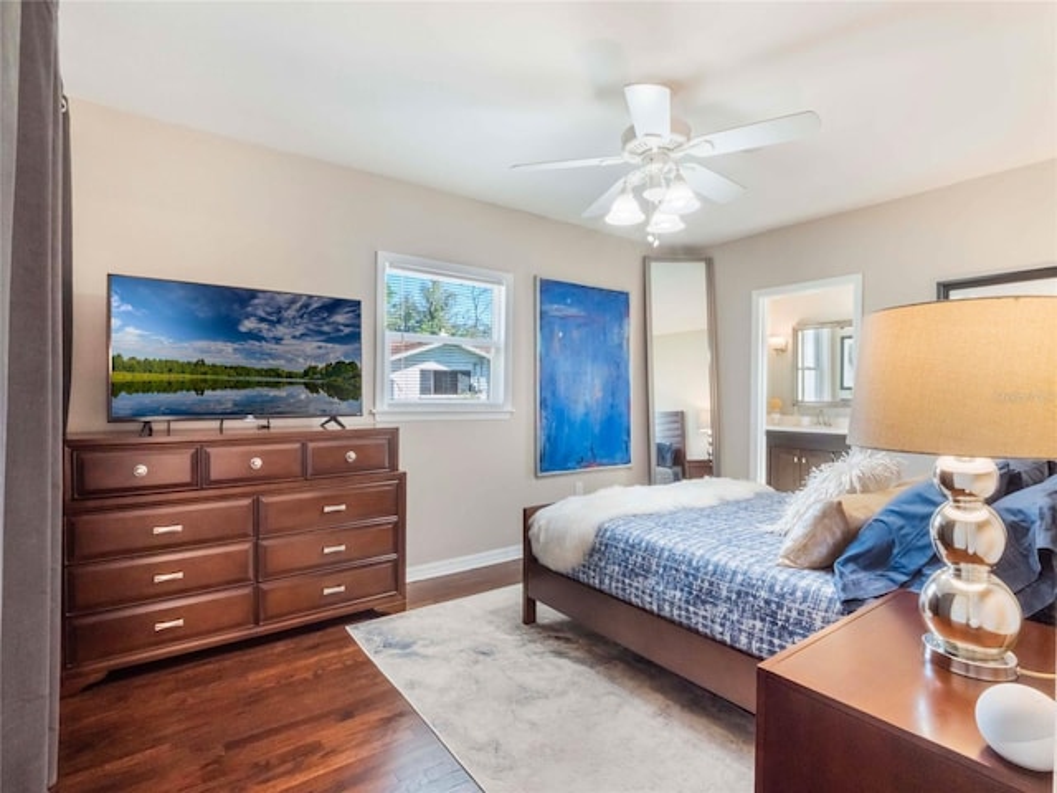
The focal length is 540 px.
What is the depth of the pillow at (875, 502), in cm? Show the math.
Opposite edges: (839, 502), (923, 481)
Actual size ≈ 31.7 cm
Size in pixels = √((923 − 839)² + (502 − 481)²) = 87 px
Depth = focal length × actual size / size in pixels = 540 × 31.7 / 87 = 196.8 cm
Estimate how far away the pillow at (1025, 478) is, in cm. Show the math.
Opposite edges: (999, 474), (1056, 474)
Actual size ≈ 18.4 cm
Size in pixels = 1056 − 999 = 57 px
Depth = focal length × actual size / size in pixels = 540 × 18.4 / 57 = 174.3 cm
